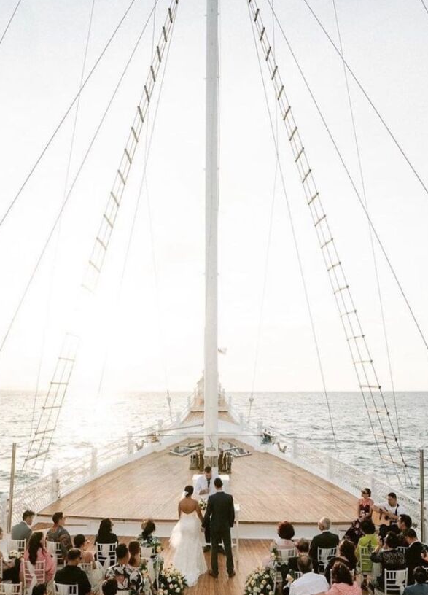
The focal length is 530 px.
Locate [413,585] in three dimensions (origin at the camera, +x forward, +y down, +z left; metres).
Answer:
(6.70, 3.68, -2.54)

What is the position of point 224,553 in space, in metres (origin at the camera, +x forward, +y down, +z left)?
(10.14, 4.93, -0.20)

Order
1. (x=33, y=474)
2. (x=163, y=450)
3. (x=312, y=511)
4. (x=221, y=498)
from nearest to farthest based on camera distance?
(x=221, y=498) → (x=312, y=511) → (x=163, y=450) → (x=33, y=474)

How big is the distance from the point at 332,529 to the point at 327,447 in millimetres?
44591

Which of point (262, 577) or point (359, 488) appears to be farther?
point (359, 488)

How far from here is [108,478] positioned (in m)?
15.7

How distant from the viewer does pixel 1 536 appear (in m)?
8.55

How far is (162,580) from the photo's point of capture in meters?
8.67

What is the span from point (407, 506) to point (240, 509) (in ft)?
12.4

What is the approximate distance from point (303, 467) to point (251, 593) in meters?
9.34

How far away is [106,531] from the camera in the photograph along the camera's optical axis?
8.46 m

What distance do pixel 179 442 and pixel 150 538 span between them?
13.6m

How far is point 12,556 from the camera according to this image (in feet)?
28.6

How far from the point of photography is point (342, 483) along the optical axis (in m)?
14.8

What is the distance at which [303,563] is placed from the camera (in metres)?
7.56

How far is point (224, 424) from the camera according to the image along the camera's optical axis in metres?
25.3

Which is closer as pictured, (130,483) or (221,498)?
(221,498)

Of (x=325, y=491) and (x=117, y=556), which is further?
(x=325, y=491)

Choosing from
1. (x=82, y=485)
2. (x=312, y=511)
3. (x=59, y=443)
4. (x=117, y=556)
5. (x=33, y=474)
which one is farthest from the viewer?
(x=59, y=443)

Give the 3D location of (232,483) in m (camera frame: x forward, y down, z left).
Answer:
(15.13, 5.37, -0.55)

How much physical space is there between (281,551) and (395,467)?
40262mm

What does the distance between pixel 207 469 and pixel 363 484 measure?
4.65m

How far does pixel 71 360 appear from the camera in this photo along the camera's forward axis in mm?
13117
